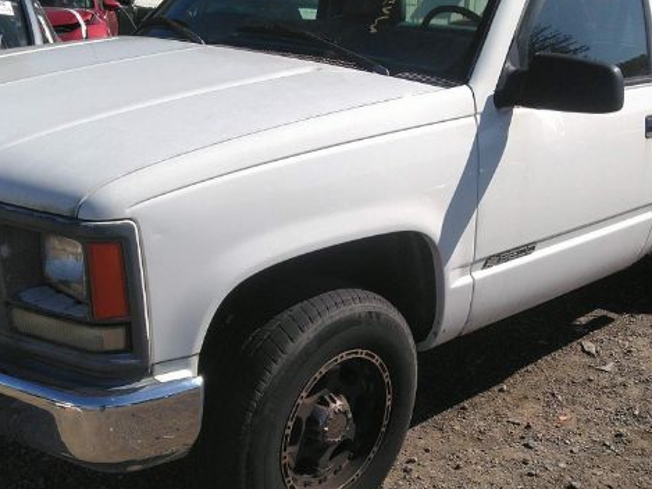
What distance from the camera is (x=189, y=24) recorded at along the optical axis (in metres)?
3.91

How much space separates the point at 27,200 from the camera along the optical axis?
7.39ft

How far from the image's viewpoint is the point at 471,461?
360 centimetres

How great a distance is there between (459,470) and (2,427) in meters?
1.84

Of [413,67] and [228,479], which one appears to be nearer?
[228,479]

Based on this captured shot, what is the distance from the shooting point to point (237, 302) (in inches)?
106

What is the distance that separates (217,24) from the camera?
12.5 feet

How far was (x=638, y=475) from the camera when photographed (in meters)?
3.56

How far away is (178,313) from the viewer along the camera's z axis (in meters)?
2.33

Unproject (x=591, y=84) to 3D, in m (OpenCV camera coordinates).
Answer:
(0.86, -0.52, 2.99)

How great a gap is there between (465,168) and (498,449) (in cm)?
130

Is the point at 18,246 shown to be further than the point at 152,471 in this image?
No

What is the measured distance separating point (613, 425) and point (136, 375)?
245 cm

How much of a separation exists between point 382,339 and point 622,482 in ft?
4.29

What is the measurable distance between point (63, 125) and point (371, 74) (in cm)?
110

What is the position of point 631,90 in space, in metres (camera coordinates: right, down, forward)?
(1.29, -0.64, 3.87)

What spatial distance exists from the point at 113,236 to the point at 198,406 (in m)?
0.52

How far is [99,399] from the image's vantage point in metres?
2.26

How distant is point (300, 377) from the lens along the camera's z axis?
104 inches

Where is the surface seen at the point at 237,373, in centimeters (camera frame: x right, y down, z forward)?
(-25, 37, 257)

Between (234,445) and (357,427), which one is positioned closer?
(234,445)

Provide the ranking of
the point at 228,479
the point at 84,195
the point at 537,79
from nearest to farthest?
1. the point at 84,195
2. the point at 228,479
3. the point at 537,79

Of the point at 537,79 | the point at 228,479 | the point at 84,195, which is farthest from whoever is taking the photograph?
the point at 537,79
